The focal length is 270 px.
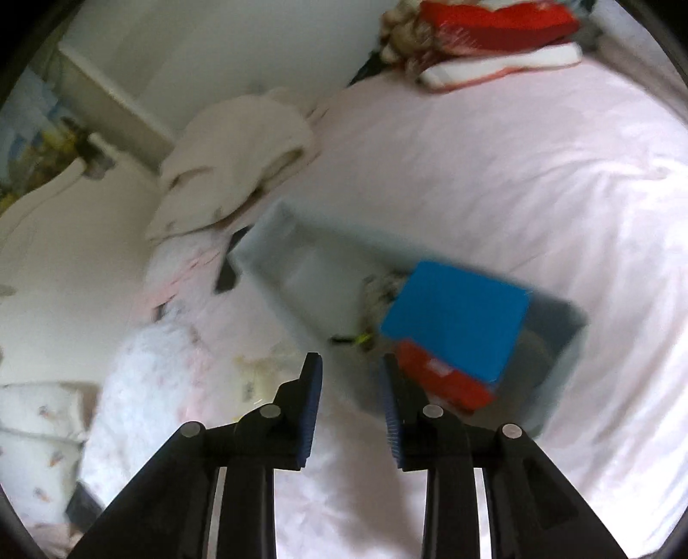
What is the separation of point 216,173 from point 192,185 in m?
0.098

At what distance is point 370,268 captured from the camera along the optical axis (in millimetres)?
318

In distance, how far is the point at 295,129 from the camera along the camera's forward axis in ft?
1.841

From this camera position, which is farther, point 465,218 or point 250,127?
point 250,127

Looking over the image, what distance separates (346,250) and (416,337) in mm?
193

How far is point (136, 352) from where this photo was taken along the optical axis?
467mm

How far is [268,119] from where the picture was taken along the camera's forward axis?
22.44 inches

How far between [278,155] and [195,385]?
0.537 m

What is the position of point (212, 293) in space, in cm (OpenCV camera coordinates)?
(-31.8, 0.2, 55.8)

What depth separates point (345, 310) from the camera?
0.316 meters

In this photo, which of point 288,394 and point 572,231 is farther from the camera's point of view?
point 572,231

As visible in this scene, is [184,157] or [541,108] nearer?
[541,108]

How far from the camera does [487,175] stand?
0.985 ft

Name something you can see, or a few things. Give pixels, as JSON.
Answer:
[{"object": "red packet", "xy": [443, 383]}]

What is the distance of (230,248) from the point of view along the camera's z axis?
595mm

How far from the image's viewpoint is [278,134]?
0.562 metres

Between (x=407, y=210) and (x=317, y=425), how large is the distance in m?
0.300

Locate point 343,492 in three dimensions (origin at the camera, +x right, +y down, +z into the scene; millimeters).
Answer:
(-6, 213, 225)
